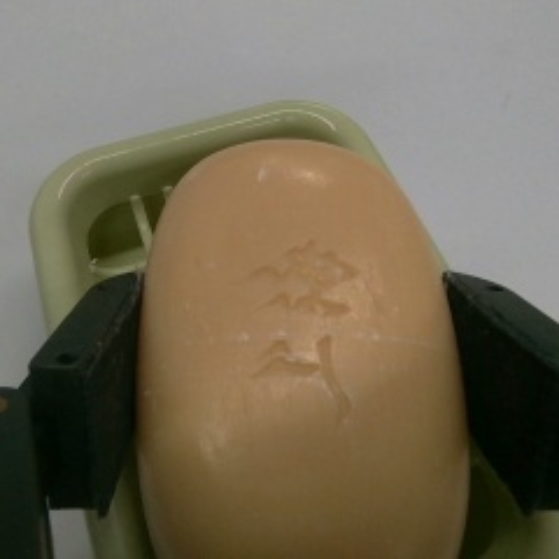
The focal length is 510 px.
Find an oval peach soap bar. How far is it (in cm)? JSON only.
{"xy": [303, 457], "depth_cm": 6.8}
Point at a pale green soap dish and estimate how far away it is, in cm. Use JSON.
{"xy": [103, 192], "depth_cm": 12.4}
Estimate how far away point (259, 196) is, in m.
0.087
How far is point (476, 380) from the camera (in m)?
0.082
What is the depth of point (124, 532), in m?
0.075
